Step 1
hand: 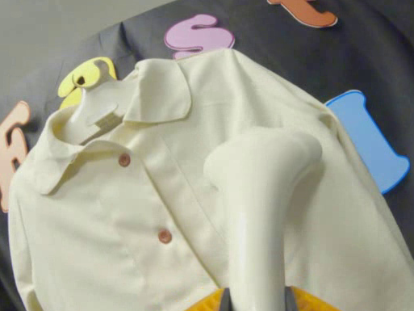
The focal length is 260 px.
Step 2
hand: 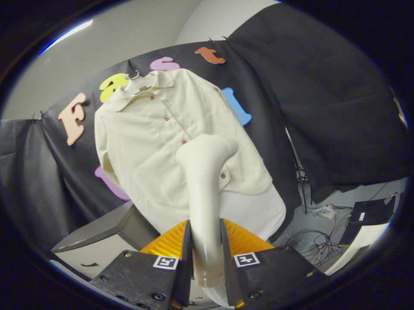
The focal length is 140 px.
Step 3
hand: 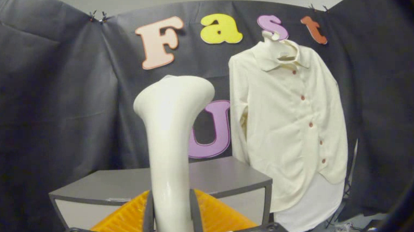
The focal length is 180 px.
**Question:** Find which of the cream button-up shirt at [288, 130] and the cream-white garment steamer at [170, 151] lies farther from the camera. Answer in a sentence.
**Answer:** Of the cream button-up shirt at [288, 130] and the cream-white garment steamer at [170, 151], the one farther from the camera is the cream button-up shirt.

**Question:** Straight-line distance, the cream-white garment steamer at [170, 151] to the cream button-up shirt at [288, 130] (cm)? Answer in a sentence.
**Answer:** The 3D distance between the cream-white garment steamer at [170, 151] and the cream button-up shirt at [288, 130] comes to 44.9 centimeters.

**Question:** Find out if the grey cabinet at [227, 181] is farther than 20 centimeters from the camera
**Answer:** Yep.

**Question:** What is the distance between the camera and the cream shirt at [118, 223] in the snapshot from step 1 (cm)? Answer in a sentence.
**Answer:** The depth of the cream shirt at [118, 223] in the snapshot from step 1 is 24.7 centimeters.

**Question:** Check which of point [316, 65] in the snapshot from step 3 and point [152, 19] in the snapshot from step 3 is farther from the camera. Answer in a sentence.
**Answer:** Between point [316, 65] in the snapshot from step 3 and point [152, 19] in the snapshot from step 3, the greater distance from the camera belongs to point [152, 19] in the snapshot from step 3.

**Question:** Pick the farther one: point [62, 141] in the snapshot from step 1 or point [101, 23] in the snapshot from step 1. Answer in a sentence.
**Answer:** Of point [62, 141] in the snapshot from step 1 and point [101, 23] in the snapshot from step 1, the camera is farther from point [101, 23] in the snapshot from step 1.

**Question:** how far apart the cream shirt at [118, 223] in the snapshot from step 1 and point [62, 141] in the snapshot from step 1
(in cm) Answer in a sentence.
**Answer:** Point [62, 141] in the snapshot from step 1 lies at a distance from the cream shirt at [118, 223] in the snapshot from step 1 of about 13.6 centimeters.

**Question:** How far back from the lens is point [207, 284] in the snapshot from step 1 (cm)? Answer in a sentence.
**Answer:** From where the picture was taken, point [207, 284] in the snapshot from step 1 is about 21.1 centimeters away.

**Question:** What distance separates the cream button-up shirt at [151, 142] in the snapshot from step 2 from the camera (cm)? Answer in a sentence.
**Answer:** The z-distance from the camera to the cream button-up shirt at [151, 142] in the snapshot from step 2 is 36.9 centimeters.

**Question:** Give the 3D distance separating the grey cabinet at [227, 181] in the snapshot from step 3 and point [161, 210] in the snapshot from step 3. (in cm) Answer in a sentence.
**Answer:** The grey cabinet at [227, 181] in the snapshot from step 3 and point [161, 210] in the snapshot from step 3 sit about 27.8 centimeters from each other.

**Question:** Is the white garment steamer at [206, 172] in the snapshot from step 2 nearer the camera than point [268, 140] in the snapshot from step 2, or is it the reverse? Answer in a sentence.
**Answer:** Looking at the white garment steamer at [206, 172] in the snapshot from step 2 and point [268, 140] in the snapshot from step 2, the camera sits closer to the white garment steamer at [206, 172] in the snapshot from step 2.

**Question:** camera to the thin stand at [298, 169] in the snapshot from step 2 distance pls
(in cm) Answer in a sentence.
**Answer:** From where the picture was taken, the thin stand at [298, 169] in the snapshot from step 2 is about 105.2 centimeters away.

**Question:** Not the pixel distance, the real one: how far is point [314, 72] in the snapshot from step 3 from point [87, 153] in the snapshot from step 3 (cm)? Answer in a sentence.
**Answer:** The 3D distance between point [314, 72] in the snapshot from step 3 and point [87, 153] in the snapshot from step 3 comes to 91.0 centimeters.

